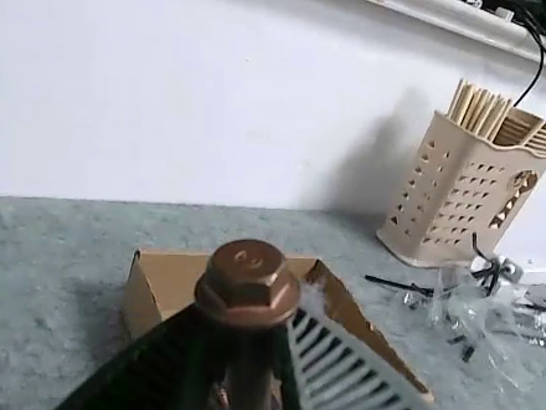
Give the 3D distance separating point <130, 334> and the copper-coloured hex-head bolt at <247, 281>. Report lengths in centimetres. 27.9 centimetres
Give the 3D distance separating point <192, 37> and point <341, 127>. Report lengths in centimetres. 20.7 centimetres
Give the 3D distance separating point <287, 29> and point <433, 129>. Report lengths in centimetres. 19.3 centimetres
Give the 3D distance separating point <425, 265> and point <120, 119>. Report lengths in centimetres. 35.9 centimetres
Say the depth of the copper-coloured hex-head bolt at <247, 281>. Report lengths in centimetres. 10.8 centimetres
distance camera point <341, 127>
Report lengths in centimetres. 61.8 centimetres
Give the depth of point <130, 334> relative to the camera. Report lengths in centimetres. 36.4 centimetres
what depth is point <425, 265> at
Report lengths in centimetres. 62.2 centimetres
